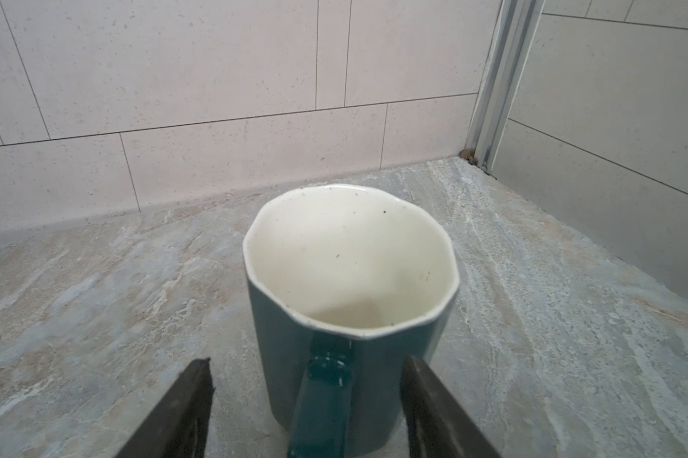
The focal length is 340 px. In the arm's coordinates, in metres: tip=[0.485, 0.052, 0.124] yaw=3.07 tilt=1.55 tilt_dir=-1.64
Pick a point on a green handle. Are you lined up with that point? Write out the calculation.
Green handle: at (323, 405)
Going straight down, the gripper lands at: (300, 399)
Offset right in the picture ~ 0.007 m
Offset up in the picture ~ -0.001 m
Picture right, in the arm's axes = (cos(yaw), sin(yaw)) = (cos(3.07), sin(3.07)) = (-0.997, 0.072)
Picture up, in the arm's axes = (-sin(yaw), cos(yaw)) = (-0.072, -0.997)
Move = offset right * picture right + offset up * picture up = 0.007 * (-0.997, 0.072) + (-0.001) * (-0.072, -0.997) = (-0.007, 0.002) m
New position = tip + move = (0.485, 0.052) + (-0.007, 0.002) = (0.478, 0.054) m
Length of the move = sqrt((-0.007)**2 + 0.002**2) = 0.007 m
Lined up (within 0.02 m)? 0.007 < 0.02, so yes
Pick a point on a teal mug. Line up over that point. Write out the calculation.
Teal mug: at (350, 257)
Going straight down, the gripper lands at: (300, 399)
Offset right in the picture ~ 0.025 m
Offset up in the picture ~ 0.079 m
Picture right, in the arm's axes = (cos(yaw), sin(yaw)) = (cos(3.07), sin(3.07)) = (-0.997, 0.072)
Picture up, in the arm's axes = (-sin(yaw), cos(yaw)) = (-0.072, -0.997)
Move = offset right * picture right + offset up * picture up = 0.025 * (-0.997, 0.072) + 0.079 * (-0.072, -0.997) = (-0.031, -0.077) m
New position = tip + move = (0.485, 0.052) + (-0.031, -0.077) = (0.454, -0.025) m
Length of the move = sqrt((-0.031)**2 + (-0.077)**2) = 0.083 m
Lined up to begin with (within 0.02 m)? 0.083 >= 0.02, so no
